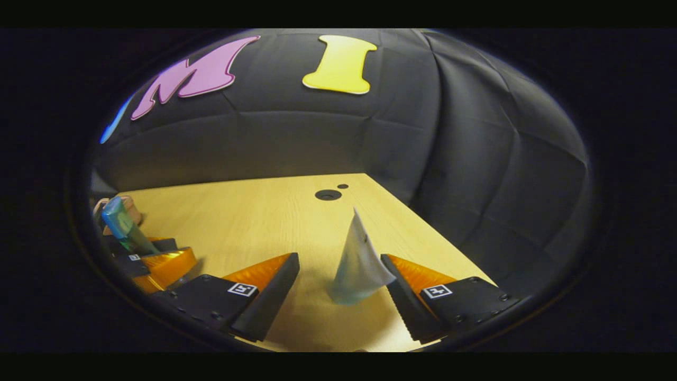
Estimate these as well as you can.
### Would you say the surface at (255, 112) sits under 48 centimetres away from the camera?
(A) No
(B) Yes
(B)

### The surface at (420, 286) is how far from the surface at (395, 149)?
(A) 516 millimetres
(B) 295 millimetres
(A)

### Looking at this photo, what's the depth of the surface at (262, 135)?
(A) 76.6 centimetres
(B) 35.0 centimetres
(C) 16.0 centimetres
(B)

